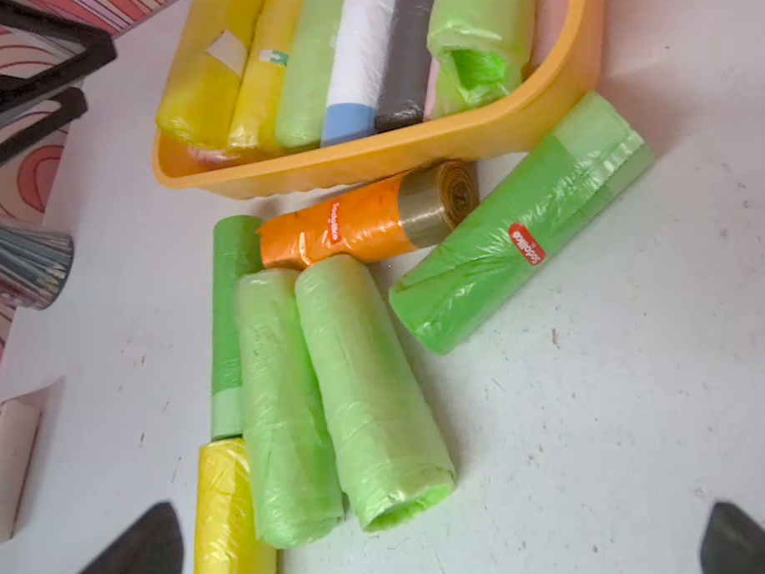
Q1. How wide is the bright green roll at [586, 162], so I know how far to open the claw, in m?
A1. 0.042m.

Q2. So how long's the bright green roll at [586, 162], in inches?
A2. 5.5in.

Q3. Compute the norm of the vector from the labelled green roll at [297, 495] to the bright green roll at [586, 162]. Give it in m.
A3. 0.221m.

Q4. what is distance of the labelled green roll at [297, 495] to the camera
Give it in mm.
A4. 300mm.

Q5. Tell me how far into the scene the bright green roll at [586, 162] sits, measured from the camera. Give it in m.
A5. 0.267m.

